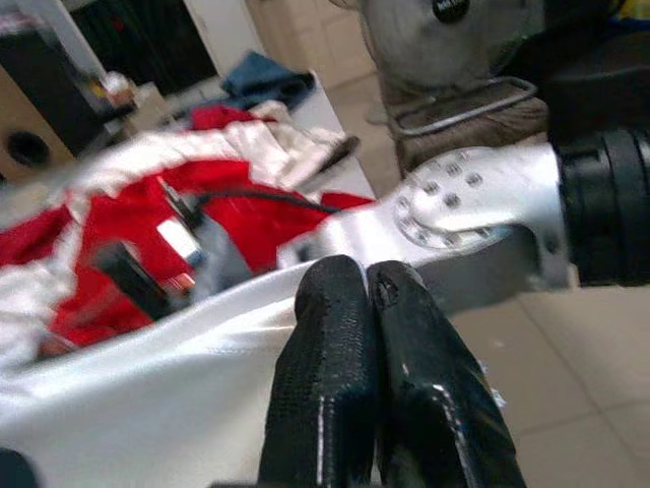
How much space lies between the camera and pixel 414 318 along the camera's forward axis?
0.07m

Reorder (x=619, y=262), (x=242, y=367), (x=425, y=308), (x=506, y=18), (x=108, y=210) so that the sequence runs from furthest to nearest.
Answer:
(x=506, y=18) → (x=108, y=210) → (x=619, y=262) → (x=242, y=367) → (x=425, y=308)

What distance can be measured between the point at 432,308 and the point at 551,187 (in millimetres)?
105

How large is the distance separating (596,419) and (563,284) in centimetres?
92.1

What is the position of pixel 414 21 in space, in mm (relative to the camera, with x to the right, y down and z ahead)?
(180, -473, 860)

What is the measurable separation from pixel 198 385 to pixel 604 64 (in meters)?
1.09

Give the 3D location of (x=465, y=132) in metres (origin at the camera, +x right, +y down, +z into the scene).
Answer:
(0.298, -0.249, 0.898)

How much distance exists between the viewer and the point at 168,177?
0.52 m

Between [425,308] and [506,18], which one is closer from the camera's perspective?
[425,308]

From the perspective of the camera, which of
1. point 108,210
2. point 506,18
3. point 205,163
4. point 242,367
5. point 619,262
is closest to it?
point 242,367

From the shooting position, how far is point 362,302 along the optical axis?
73 millimetres

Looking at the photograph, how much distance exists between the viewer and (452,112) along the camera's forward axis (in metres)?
0.93

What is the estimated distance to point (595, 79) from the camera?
2.863ft

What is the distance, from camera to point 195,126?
73.7 cm

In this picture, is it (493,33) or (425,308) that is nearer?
(425,308)

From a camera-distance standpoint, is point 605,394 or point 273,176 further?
point 605,394

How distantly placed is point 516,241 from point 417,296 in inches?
3.81

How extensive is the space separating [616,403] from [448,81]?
0.79m

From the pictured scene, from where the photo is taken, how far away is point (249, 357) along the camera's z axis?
0.11 metres

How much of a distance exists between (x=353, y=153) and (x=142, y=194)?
0.974ft

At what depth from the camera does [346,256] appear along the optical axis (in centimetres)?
9.1

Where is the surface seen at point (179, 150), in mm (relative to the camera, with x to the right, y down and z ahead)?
(-217, -138, 594)

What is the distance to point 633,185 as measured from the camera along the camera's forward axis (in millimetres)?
144
